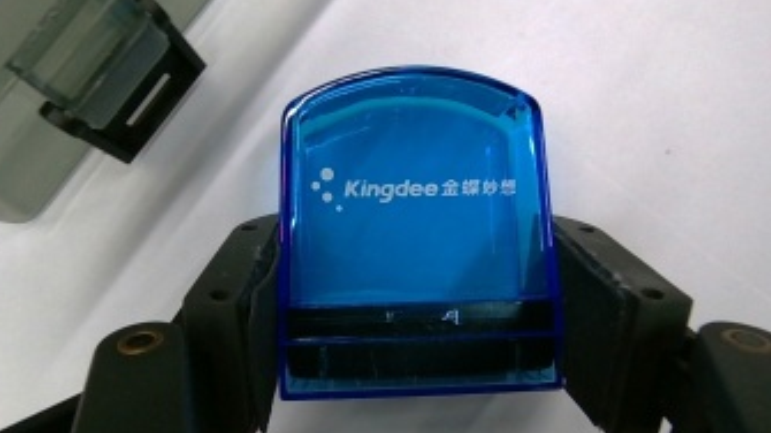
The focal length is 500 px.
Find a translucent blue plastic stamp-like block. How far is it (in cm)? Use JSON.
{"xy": [422, 312], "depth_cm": 8.1}
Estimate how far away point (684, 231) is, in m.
0.110
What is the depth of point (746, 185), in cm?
11.2
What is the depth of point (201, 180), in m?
0.108
